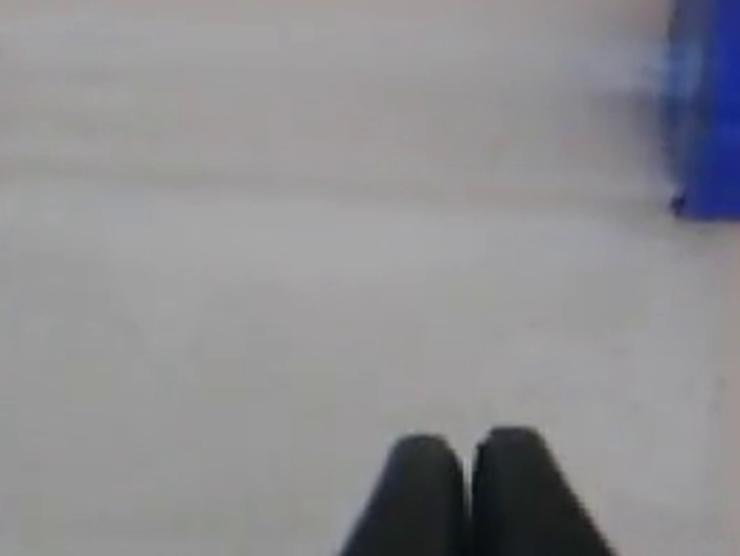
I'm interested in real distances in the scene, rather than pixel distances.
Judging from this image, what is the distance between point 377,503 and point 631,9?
0.09 metres

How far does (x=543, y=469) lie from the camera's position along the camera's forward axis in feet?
0.36

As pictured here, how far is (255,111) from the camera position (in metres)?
0.17

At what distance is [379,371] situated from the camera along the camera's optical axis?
176mm

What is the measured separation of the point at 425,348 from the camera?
0.17 m

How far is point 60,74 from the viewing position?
0.17m

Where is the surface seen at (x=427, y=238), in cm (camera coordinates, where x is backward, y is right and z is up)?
(-17.6, 0.7, 0.5)

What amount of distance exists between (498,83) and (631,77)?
1.7 cm

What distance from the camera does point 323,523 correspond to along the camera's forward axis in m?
0.17

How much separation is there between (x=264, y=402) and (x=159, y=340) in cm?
1.5

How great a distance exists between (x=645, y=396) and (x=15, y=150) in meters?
0.08

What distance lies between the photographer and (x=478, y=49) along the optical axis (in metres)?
0.17

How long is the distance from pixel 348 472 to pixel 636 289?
0.04 meters

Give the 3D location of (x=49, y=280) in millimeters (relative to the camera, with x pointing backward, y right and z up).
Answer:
(-176, -39, 0)

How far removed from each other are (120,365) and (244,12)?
4.6cm

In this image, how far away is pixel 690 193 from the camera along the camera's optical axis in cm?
16.8

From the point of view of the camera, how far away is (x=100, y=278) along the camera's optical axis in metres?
0.18

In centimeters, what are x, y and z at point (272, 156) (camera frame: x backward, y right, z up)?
(-17.6, -1.2, 1.5)
